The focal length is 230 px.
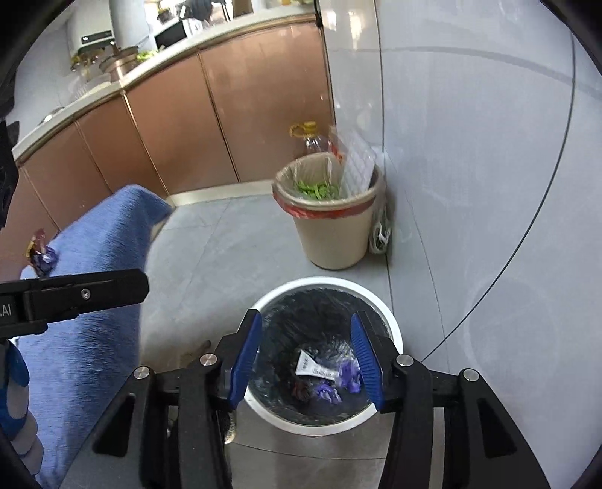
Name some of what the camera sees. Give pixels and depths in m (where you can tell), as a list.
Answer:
- bench (94,263)
- small snack packet (40,256)
- milk carton (314,367): 0.427 m
- beige bin (331,233): 0.579 m

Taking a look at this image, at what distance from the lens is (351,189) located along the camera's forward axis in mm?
561

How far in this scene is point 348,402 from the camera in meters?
0.333

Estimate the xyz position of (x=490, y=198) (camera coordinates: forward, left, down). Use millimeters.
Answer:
(148, -157, -50)

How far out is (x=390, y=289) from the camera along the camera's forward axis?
0.638m

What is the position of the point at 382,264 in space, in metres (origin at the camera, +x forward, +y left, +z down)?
(0.700, -0.237, 0.025)

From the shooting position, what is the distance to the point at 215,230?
0.936m

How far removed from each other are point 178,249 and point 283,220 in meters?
0.472

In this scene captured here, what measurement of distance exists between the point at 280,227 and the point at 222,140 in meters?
0.445

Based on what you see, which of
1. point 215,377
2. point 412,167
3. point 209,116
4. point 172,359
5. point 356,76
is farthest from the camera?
point 209,116

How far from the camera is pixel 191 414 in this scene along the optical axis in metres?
0.048

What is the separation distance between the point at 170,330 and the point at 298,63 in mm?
986

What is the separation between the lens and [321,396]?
0.389 metres

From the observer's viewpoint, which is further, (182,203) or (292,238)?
(182,203)

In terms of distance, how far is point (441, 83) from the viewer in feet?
0.597

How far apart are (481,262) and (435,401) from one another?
0.167 meters

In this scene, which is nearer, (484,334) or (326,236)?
(484,334)

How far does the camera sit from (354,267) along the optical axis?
71.0 cm
